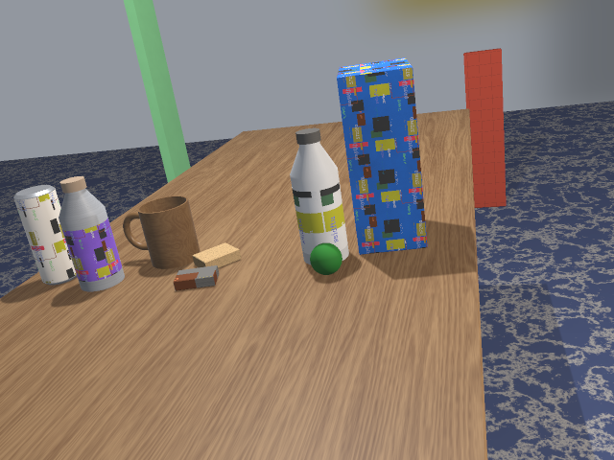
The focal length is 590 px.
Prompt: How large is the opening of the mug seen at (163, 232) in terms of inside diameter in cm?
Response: Roughly 6.6 centimeters.

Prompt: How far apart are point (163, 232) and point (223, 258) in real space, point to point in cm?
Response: Roughly 8.9 centimeters.

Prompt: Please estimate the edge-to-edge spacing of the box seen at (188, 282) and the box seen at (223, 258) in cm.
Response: Roughly 1.0 centimeters.

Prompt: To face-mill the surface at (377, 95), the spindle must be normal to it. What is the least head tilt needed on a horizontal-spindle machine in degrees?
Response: Roughly 0 degrees.

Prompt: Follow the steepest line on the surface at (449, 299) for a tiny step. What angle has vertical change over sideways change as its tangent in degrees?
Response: Roughly 0 degrees.

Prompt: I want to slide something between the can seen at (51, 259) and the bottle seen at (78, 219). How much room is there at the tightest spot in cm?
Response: Roughly 2.3 centimeters.

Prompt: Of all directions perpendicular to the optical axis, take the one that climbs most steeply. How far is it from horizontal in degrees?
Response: Roughly 69 degrees.

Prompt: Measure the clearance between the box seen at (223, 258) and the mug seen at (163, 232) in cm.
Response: Roughly 1.2 centimeters.

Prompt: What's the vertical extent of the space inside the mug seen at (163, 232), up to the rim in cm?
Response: Roughly 8.1 centimeters.

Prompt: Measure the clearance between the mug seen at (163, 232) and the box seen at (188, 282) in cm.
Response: Roughly 4.4 centimeters.

